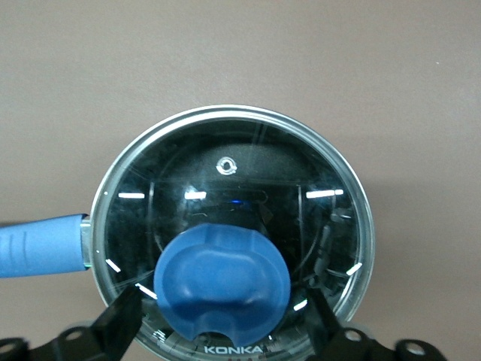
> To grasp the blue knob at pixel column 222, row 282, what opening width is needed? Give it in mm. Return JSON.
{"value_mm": 63}
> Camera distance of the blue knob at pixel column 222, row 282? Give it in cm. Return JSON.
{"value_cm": 13}
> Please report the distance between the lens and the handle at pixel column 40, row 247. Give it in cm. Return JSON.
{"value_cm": 19}
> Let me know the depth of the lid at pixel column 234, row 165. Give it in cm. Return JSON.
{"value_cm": 17}
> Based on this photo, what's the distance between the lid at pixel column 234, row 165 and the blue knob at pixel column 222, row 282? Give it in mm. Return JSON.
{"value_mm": 67}
